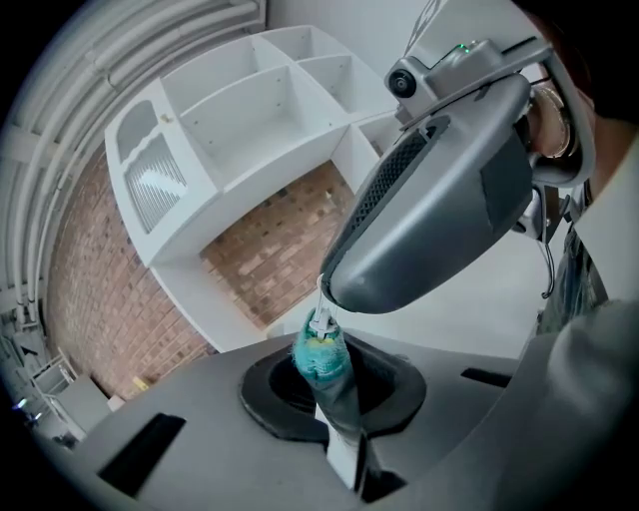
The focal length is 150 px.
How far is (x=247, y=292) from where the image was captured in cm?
63.3

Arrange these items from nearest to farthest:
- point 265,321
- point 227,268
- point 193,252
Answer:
point 193,252 → point 227,268 → point 265,321

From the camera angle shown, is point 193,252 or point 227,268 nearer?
point 193,252

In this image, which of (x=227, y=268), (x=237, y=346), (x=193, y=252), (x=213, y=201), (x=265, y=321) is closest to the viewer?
(x=213, y=201)

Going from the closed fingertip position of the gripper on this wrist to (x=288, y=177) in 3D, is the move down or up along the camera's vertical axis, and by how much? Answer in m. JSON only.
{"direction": "up", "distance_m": 0.329}

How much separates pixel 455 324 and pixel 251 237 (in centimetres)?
73.6

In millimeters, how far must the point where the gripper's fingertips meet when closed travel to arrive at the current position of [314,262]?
592

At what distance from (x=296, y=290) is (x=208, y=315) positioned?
1.255 feet

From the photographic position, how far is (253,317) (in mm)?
649

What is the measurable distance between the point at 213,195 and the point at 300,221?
404mm

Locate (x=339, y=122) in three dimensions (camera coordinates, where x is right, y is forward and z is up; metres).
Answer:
(0.044, 0.358, 0.389)

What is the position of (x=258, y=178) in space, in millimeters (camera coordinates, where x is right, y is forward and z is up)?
(-177, 357, 204)

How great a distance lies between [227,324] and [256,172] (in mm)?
481

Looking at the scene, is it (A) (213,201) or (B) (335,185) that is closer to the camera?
(A) (213,201)

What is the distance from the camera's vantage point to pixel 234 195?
349 millimetres

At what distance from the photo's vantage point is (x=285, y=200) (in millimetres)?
638

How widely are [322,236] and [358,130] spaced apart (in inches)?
17.61

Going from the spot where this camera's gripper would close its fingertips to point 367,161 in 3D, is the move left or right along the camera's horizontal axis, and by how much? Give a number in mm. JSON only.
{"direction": "right", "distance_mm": 127}

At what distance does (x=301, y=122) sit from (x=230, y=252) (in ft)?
2.070

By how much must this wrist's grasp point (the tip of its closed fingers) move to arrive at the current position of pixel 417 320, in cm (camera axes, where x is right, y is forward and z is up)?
(21.4, 20.3, -10.5)

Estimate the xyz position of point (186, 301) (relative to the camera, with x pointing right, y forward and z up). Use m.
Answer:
(-0.394, 0.331, -0.134)

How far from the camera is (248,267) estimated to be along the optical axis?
625 mm

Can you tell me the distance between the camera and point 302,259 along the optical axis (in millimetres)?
684

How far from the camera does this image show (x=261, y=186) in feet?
1.372

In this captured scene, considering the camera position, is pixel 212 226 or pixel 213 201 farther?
pixel 212 226

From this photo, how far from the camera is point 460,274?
0.324 metres

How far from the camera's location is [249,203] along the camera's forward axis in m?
0.472
